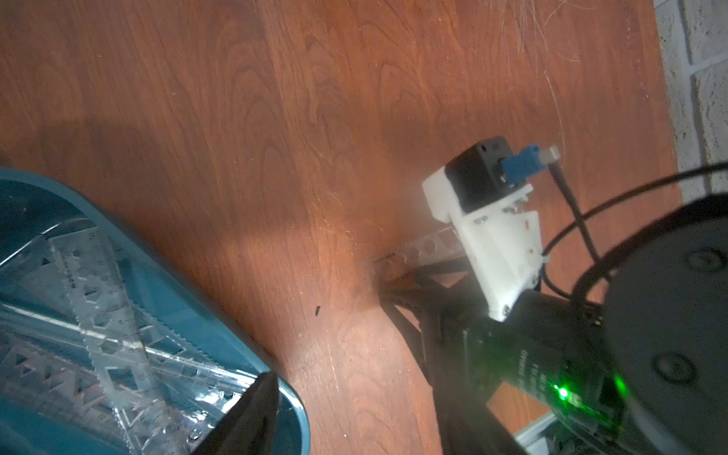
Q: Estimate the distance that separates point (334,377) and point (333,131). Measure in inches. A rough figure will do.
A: 8
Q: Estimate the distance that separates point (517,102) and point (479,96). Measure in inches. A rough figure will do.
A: 2
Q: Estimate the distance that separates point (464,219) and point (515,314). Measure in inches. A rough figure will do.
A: 2
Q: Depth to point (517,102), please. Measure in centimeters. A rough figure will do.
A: 30
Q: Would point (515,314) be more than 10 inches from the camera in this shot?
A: no
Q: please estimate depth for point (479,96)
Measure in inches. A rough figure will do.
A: 11
